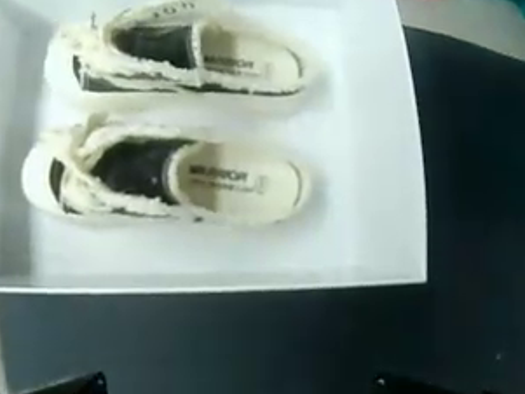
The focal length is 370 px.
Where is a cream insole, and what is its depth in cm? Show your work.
Position in the image: (253, 185)
Edges: (234, 215), (247, 149)
Size in pixels = sqrt((247 - 234)^2 + (215 - 149)^2) = 67 px
Actual size ≈ 6.0 cm
Distance from the camera = focal length * actual size / size in pixels = 370 * 6.0 / 67 = 33.1 cm
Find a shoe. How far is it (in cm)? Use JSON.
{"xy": [98, 168], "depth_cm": 27.9}
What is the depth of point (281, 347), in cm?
34.8
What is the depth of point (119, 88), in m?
0.29
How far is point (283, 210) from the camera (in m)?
0.31
